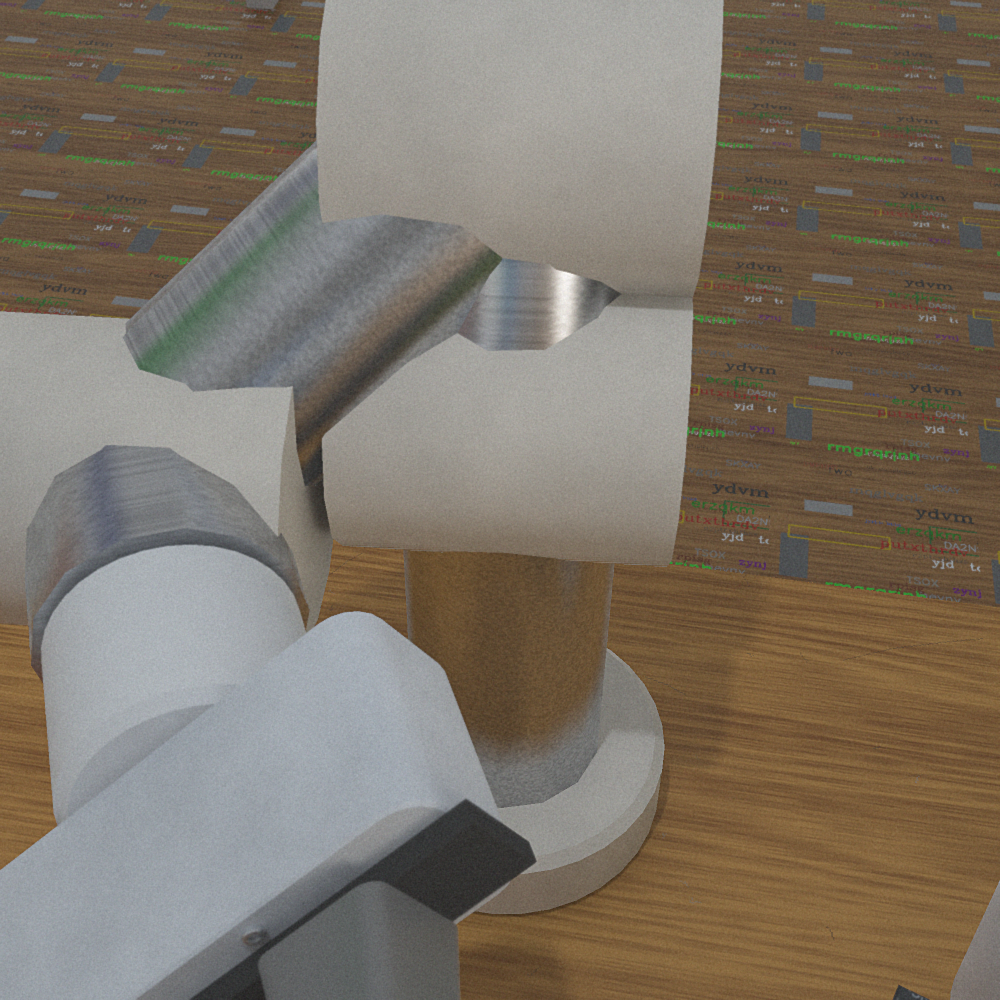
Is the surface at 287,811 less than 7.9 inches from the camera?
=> no
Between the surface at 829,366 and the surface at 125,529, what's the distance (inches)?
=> Approximately 60.1 inches.
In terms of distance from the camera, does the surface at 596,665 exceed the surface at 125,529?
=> yes
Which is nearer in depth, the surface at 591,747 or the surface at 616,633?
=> That would be the surface at 591,747.
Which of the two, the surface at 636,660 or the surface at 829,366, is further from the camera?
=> Farther: the surface at 829,366
